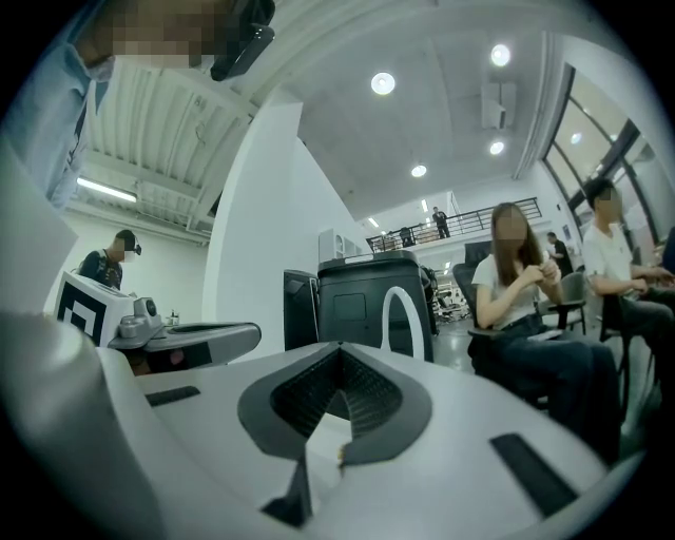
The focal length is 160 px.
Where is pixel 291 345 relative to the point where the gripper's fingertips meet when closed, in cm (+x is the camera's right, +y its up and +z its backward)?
(-25.1, -39.2, -74.5)

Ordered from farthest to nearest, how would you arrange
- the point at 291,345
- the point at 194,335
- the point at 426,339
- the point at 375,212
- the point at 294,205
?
the point at 375,212
the point at 294,205
the point at 291,345
the point at 426,339
the point at 194,335

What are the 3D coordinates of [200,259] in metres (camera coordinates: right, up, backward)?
(-3.264, 0.202, -3.174)

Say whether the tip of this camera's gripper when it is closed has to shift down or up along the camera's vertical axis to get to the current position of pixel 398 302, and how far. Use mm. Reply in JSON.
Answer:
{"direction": "down", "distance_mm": 86}

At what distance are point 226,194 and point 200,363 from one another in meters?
0.648

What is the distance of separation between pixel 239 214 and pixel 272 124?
1.936 ft

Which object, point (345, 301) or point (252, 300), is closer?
point (252, 300)

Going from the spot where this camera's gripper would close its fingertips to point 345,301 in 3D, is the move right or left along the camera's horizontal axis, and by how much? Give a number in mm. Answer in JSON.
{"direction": "right", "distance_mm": 48}

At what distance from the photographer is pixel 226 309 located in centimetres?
38.6

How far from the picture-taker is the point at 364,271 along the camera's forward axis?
70.2cm

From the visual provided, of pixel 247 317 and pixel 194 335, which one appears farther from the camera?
pixel 247 317

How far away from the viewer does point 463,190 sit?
405.0 centimetres

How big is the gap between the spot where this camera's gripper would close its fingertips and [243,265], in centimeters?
45.0

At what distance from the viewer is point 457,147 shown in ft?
11.471

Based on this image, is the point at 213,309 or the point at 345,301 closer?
the point at 213,309

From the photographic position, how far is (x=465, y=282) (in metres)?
0.798

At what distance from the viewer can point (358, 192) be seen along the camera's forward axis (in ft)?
19.563

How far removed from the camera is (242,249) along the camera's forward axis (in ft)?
1.504

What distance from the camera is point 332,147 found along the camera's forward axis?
4.055 m

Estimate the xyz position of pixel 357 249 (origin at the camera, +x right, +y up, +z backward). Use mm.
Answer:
(364, 333, -2769)

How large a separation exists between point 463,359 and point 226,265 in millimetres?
2371

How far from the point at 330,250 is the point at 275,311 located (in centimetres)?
165.7

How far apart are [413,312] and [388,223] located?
250.69 inches

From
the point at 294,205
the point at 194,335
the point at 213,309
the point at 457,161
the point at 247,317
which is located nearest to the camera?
the point at 194,335

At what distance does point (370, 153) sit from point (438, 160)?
219.3 centimetres

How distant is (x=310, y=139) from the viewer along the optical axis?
3.799 meters

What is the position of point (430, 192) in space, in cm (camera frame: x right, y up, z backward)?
(325.8, 261.8, -473.0)
